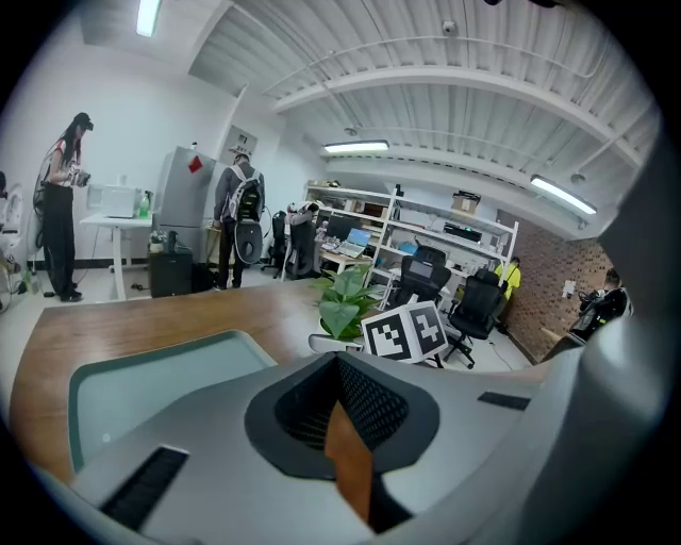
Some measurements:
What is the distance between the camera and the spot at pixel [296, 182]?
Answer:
Looks like 3.149 metres.
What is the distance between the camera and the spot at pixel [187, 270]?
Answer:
Looks like 1.247 metres.
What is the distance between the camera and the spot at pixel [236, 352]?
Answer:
Looks like 0.254 metres.
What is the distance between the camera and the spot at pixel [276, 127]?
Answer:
Looks like 2.106 metres.
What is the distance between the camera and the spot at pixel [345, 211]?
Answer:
Looks like 2.996 metres.
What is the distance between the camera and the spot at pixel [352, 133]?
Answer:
Looks like 1.939 metres.
